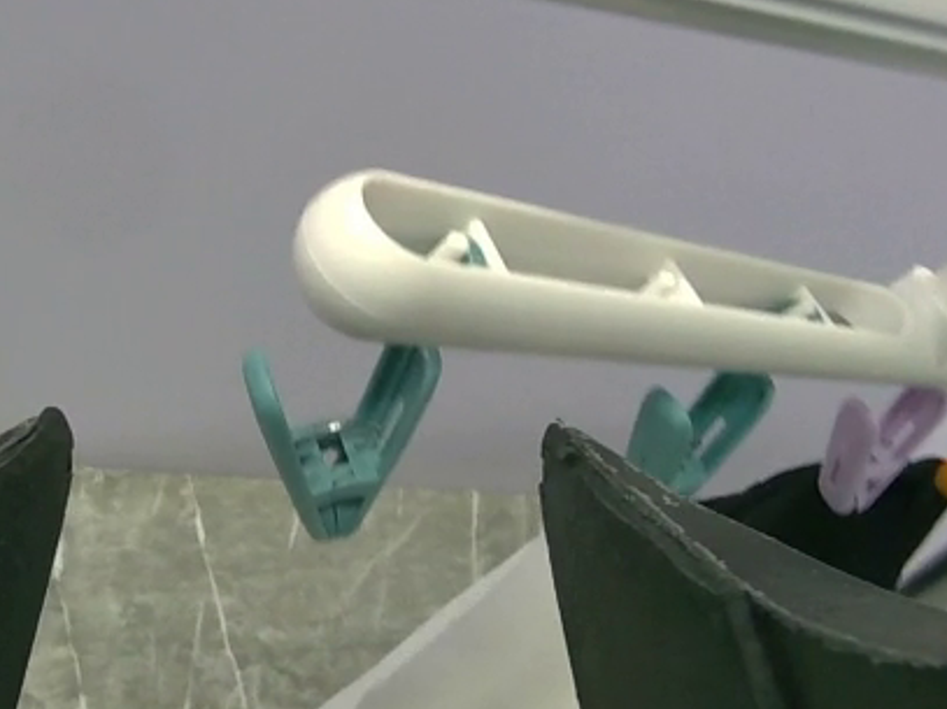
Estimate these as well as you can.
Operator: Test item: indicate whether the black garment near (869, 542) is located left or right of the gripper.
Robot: right
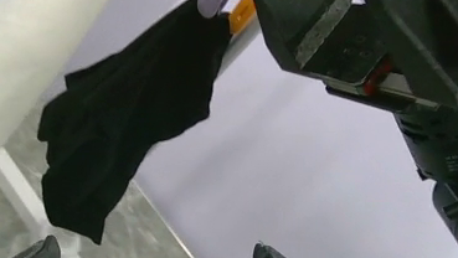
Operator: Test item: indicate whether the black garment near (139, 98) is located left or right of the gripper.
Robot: left
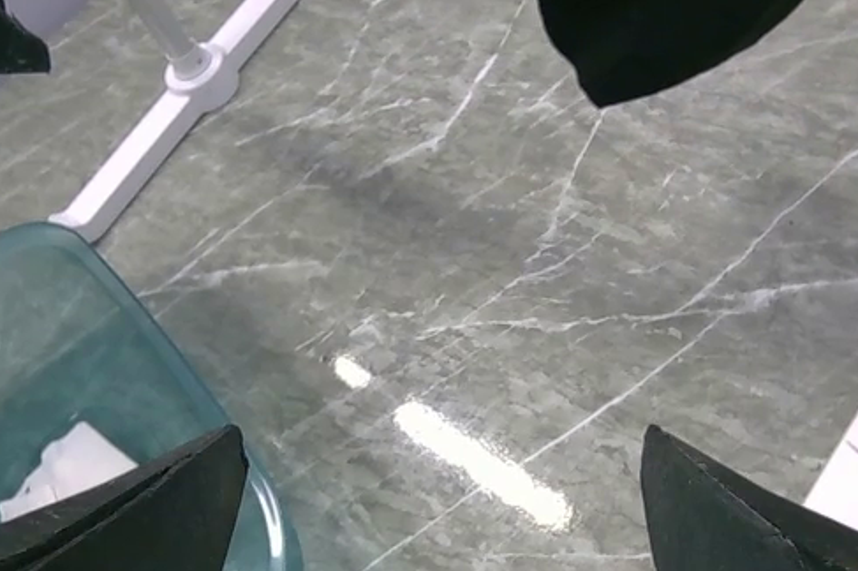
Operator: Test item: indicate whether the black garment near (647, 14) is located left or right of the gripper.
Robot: right
